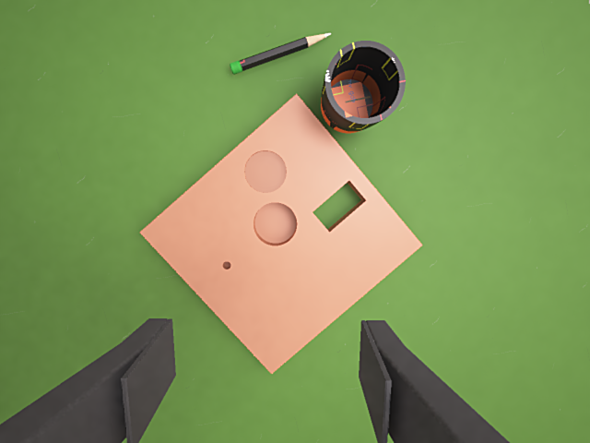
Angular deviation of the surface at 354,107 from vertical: 90°
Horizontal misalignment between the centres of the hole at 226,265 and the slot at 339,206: 118 millimetres
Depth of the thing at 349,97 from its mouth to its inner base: 63 millimetres
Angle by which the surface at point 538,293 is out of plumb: 90°
